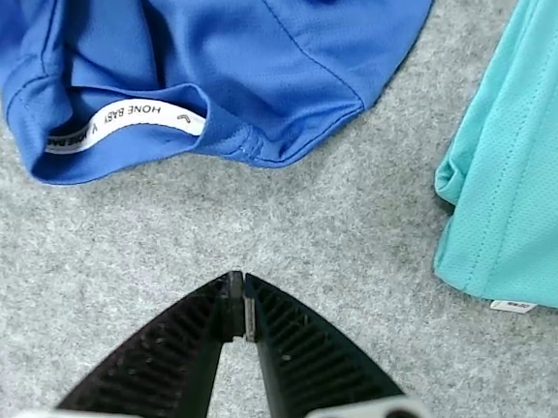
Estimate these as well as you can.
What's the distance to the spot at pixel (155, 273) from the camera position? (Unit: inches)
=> It's 7.8 inches away.
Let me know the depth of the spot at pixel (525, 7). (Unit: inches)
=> 6.1 inches from the camera.
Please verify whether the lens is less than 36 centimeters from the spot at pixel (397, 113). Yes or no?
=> yes
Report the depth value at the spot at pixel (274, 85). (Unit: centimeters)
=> 16.8 centimeters.
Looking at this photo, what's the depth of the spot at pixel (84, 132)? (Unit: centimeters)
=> Looks like 17.6 centimeters.
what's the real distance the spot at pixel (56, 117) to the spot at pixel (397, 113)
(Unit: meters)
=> roughly 0.127 meters
